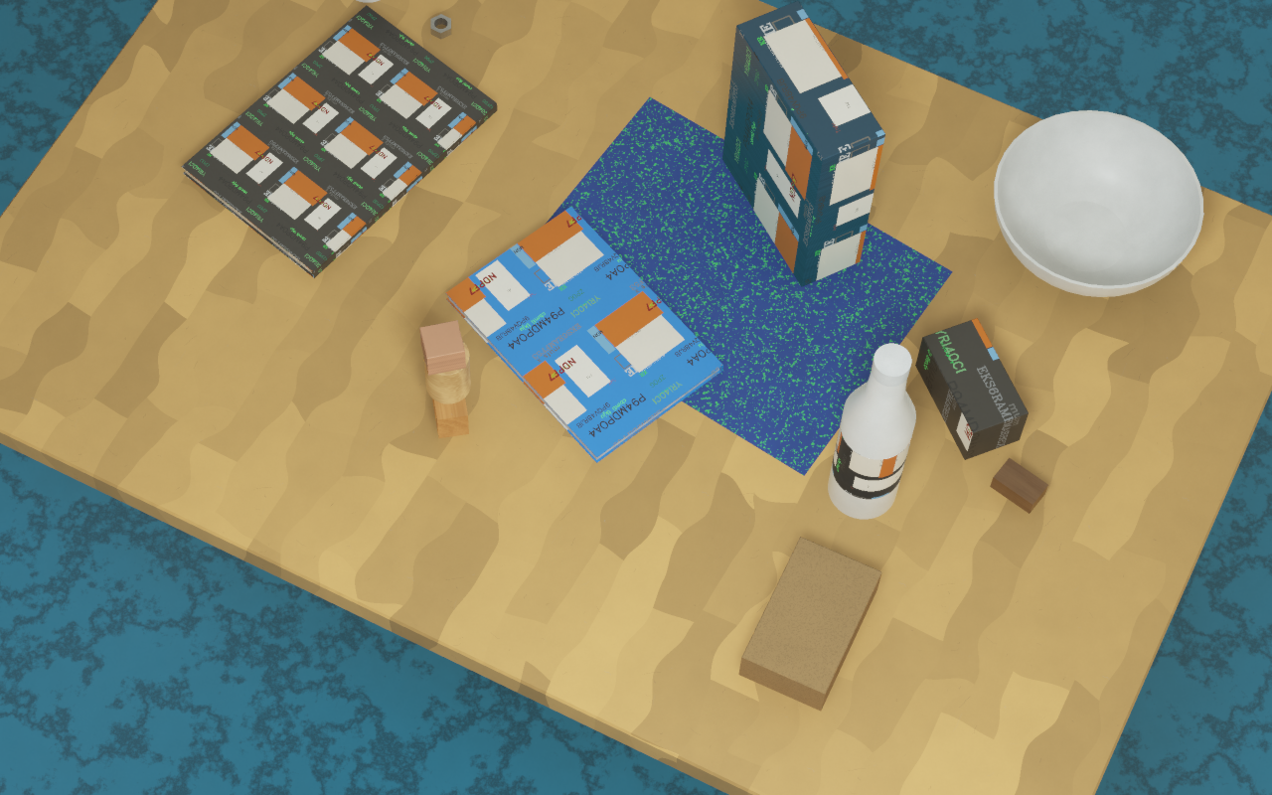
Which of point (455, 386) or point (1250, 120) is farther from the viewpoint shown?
point (1250, 120)

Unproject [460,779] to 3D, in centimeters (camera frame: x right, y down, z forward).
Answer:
(-20.1, 43.7, 302.1)

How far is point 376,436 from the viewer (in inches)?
90.67

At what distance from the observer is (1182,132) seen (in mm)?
3468

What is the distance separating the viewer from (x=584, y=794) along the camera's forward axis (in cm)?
301.7

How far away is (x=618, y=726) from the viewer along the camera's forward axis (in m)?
2.18

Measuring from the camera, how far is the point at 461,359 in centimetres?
222.1

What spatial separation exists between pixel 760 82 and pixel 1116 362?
412 millimetres

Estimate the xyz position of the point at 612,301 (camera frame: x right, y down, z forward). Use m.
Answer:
(-0.021, -0.086, 2.360)

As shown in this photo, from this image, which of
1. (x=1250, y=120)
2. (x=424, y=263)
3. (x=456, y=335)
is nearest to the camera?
(x=456, y=335)

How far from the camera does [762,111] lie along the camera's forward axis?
2290 mm

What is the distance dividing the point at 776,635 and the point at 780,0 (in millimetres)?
1551

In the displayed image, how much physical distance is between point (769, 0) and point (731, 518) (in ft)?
4.68

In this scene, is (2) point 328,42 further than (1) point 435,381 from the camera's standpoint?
Yes

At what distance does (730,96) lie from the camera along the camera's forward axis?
2.35 metres

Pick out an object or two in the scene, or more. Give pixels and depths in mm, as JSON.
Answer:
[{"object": "bowl", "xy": [1097, 203], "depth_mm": 2433}, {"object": "book", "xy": [584, 333], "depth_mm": 2344}]

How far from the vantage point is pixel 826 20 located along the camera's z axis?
11.601 feet

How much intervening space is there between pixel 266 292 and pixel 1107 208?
2.531ft
